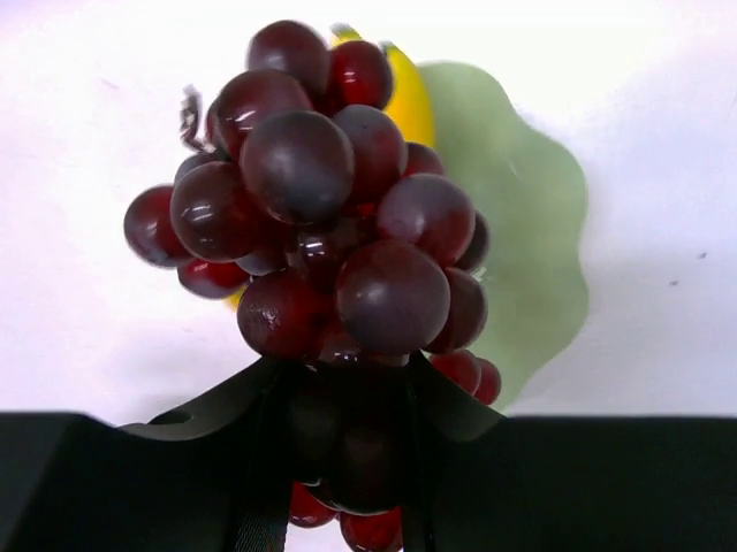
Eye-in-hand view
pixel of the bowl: (530,219)
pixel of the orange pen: not found
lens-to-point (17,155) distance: 39 cm
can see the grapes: Y
